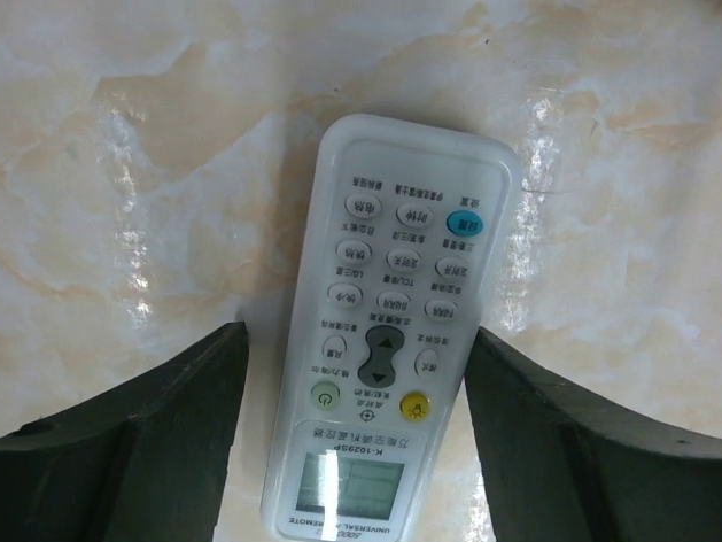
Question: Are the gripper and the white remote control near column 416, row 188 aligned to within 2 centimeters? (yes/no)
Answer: No.

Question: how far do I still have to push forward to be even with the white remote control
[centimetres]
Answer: Approximately 0.8 centimeters.

